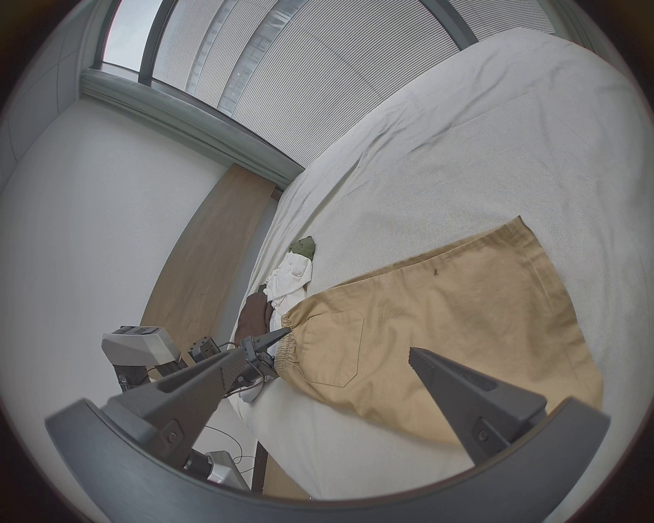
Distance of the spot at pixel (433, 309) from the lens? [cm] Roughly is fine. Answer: 21 cm
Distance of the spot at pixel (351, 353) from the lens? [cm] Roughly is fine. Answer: 24 cm
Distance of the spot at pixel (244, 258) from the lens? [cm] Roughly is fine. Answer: 106 cm
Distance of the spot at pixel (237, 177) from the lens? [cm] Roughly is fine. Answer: 117 cm
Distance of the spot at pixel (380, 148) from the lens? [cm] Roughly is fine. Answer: 49 cm
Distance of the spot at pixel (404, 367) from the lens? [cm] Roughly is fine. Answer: 18 cm
